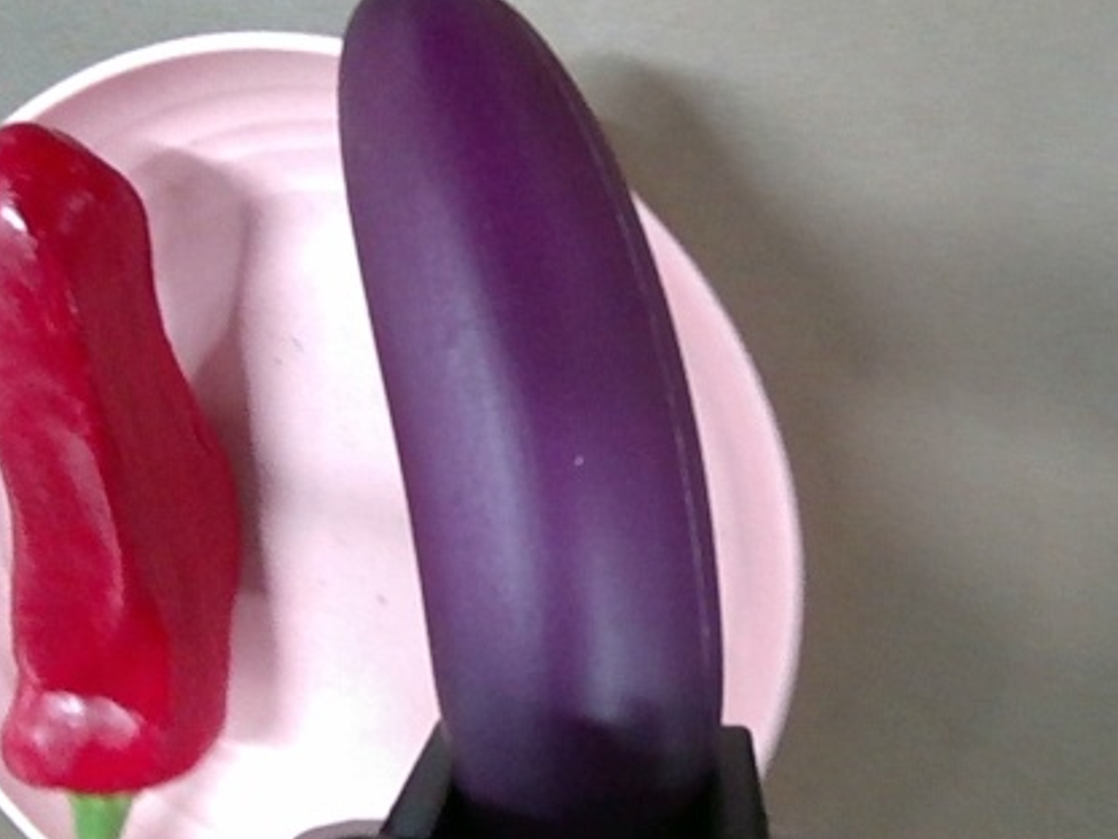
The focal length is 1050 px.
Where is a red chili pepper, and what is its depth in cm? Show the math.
Position in the image: (98, 498)
Endpoints: (83, 146), (132, 798)
Span in pixels = sqrt((132 - 83)^2 + (798 - 146)^2) = 654 px
Real span ≈ 12.4 cm
Distance = focal length * real span / span in pixels = 1050 * 12.4 / 654 = 19.9 cm
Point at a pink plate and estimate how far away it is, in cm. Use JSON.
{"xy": [745, 549], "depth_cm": 19.7}
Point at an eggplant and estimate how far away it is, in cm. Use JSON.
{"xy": [544, 471], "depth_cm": 11.6}
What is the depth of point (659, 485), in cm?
12.3
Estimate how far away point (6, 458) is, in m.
0.190
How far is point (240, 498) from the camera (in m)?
0.227
